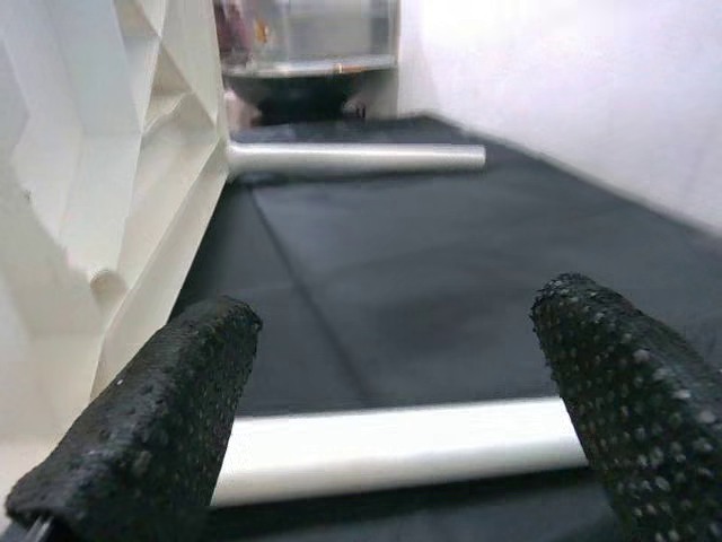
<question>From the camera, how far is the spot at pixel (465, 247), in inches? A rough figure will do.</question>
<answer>19 in or so.</answer>
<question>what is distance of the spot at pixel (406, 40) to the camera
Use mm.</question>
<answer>Roughly 1054 mm.</answer>
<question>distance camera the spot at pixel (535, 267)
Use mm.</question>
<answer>It's roughly 450 mm from the lens.</answer>
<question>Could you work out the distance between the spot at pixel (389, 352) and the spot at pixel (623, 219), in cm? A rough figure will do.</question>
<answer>The distance is about 38 cm.</answer>
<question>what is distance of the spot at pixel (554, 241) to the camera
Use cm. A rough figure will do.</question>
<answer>I'd estimate 50 cm.</answer>
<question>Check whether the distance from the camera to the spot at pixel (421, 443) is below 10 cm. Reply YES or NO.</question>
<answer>NO.</answer>
